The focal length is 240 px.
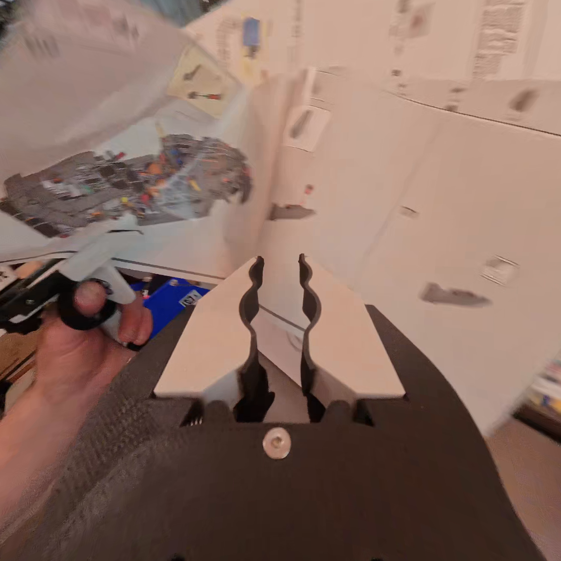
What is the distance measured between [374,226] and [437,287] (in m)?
0.065

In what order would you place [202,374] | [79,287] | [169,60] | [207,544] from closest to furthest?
1. [207,544]
2. [202,374]
3. [169,60]
4. [79,287]

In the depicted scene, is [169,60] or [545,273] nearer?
[169,60]

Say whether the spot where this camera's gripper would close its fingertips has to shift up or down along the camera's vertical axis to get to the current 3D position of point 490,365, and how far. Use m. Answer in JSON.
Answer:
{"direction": "down", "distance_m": 0.076}

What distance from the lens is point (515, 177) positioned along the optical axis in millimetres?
151

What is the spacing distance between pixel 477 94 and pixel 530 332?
0.163 metres

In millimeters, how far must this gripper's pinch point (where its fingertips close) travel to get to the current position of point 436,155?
137

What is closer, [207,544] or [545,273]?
[207,544]

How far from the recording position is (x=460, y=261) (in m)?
0.168

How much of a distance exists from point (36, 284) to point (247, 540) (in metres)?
0.234

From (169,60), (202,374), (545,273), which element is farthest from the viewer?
(545,273)

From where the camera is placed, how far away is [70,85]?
104 mm

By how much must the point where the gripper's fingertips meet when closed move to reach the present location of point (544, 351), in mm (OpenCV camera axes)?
(176, 63, 5)

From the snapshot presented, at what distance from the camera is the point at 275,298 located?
198mm

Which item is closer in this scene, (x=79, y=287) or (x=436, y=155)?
(x=436, y=155)

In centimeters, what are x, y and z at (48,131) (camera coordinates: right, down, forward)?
(-11.7, -7.5, 11.9)

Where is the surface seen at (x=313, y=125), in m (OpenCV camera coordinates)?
(0.027, -0.128, 0.194)

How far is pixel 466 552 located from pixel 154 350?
0.266 ft

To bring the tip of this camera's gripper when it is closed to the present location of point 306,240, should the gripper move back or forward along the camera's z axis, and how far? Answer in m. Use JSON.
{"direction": "forward", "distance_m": 0.043}

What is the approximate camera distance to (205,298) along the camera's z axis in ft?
0.317

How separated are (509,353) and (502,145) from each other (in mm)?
140

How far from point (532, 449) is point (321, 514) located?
0.339 metres

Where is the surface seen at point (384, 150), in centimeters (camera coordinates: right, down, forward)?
(8.2, -10.2, 18.4)

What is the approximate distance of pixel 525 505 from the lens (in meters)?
0.215

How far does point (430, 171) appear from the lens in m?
0.172

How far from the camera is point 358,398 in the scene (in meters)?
0.062

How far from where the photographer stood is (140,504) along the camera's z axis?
0.135 feet
